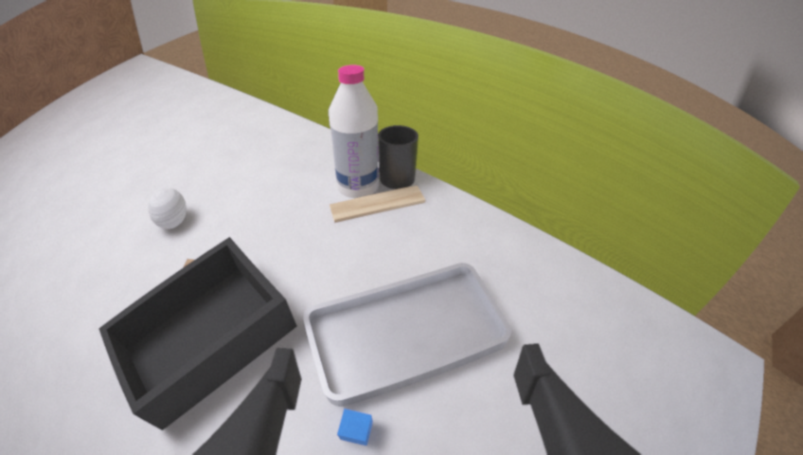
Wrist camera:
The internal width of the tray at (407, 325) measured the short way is 0.092 metres.
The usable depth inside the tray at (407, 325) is 0.015 metres.
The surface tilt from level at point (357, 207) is 0 degrees.
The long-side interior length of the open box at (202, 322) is 0.164 metres.
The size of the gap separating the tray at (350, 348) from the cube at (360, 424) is 0.009 metres.
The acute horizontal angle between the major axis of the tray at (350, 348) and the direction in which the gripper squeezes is 20 degrees.
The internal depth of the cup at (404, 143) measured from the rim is 0.069 metres.
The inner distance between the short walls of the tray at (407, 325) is 0.177 metres.
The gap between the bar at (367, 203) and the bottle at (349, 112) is 0.005 metres.
